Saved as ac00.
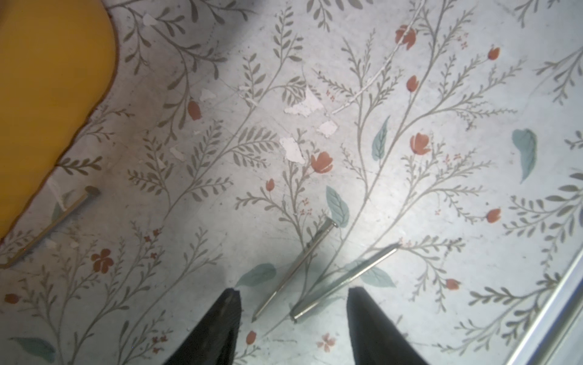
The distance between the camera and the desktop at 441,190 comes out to 11.7 centimetres.
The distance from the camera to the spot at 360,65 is 11.5 centimetres.
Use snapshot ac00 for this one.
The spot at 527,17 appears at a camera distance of 11.2 centimetres.
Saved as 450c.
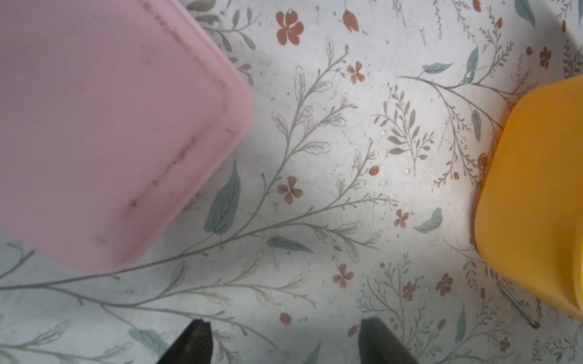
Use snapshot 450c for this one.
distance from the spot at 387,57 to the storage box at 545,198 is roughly 12.3 centimetres
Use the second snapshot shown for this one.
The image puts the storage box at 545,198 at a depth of 15.5 centimetres.
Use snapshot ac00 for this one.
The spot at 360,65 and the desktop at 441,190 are 8.1 centimetres apart.
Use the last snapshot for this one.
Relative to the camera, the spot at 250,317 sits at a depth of 13.3 centimetres.
